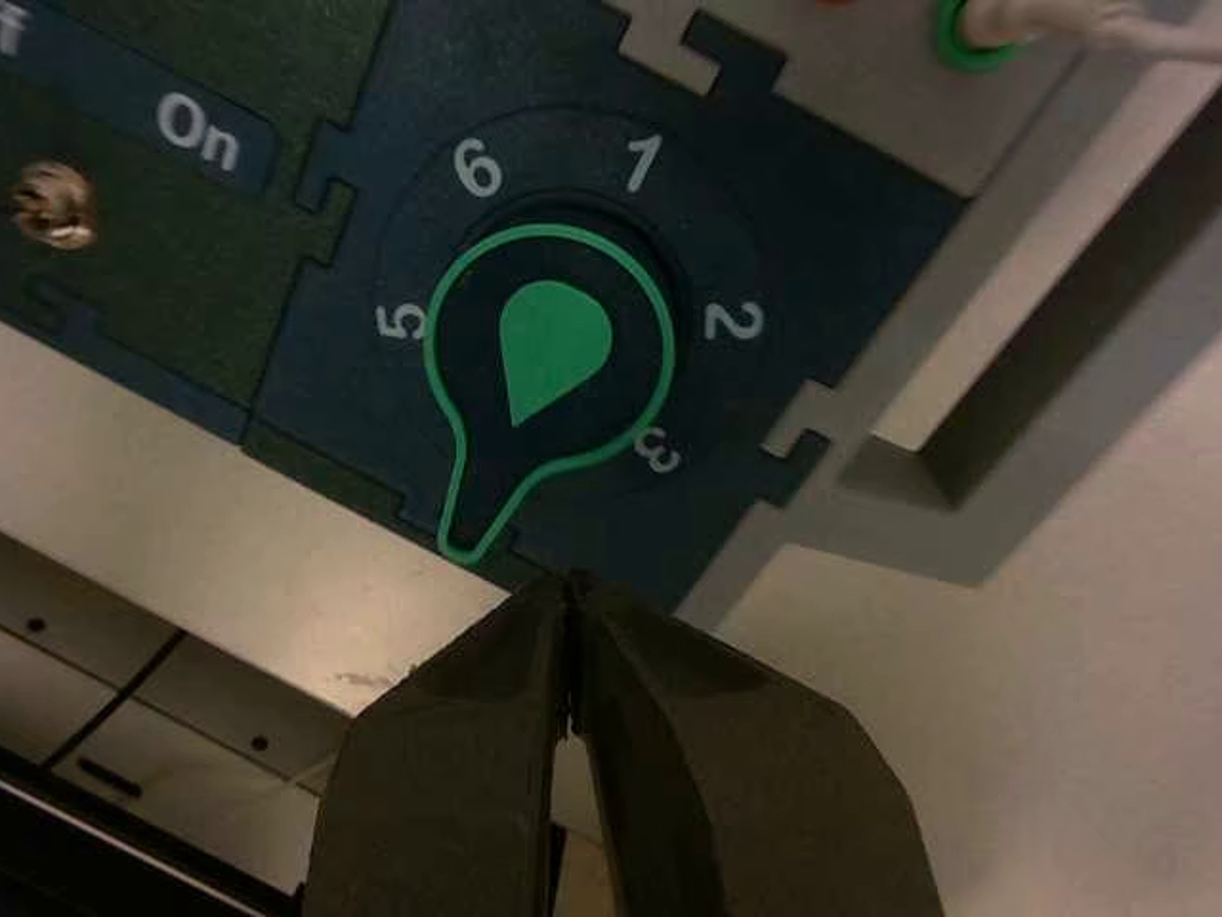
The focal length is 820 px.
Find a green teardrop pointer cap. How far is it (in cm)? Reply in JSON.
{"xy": [550, 339], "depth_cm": 13.1}
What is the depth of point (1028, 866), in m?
0.292
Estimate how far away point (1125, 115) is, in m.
0.195
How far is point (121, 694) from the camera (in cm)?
45.6
